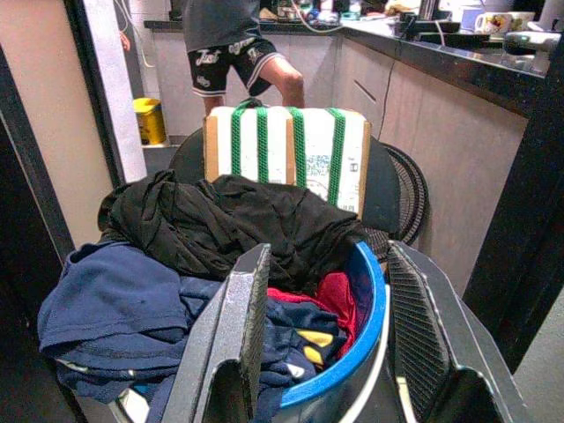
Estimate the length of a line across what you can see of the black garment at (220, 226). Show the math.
Physical span ≈ 30.7 cm
Endpoints: (100, 208), (350, 247)
Span in the image = sqrt((350 - 100)^2 + (247 - 208)^2) = 253 px
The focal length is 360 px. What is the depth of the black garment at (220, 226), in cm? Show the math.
Distance = focal length * physical span / span in the image = 360 * 30.7 / 253 = 43.7 cm
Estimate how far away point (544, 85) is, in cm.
48.2
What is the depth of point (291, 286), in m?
0.456
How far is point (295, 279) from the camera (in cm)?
46.0
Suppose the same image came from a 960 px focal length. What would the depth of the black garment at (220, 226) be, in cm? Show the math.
Distance = focal length * physical span / span in the image = 960 * 30.7 / 253 = 116.5 cm
